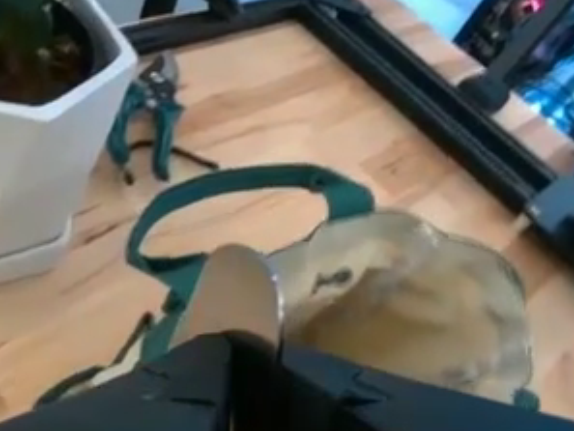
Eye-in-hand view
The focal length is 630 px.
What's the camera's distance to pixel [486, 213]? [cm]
Around 60 centimeters.

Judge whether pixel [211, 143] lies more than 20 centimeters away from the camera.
yes

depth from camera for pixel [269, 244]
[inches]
It's 18 inches away.

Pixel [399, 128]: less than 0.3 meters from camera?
no

